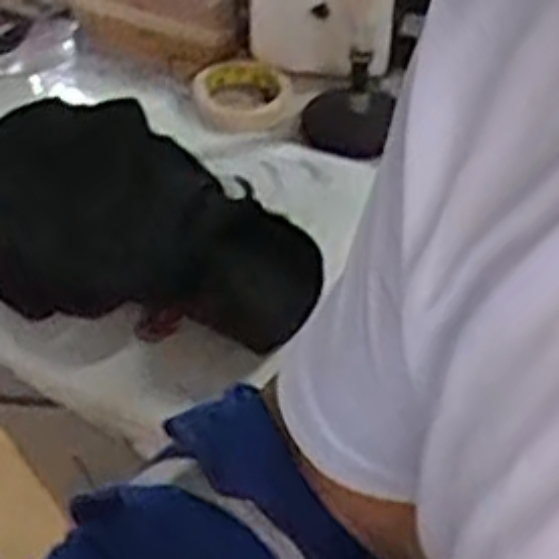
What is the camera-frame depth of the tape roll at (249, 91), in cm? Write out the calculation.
Edges: (191, 95), (295, 95)
Actual span parallel to the image plane ≈ 10.4 cm
Span in the image = 295 - 191 = 104 px
Focal length ≈ 1150 px
Distance = focal length · actual span / span in the image = 1150 · 10.4 / 104 = 115.0 cm
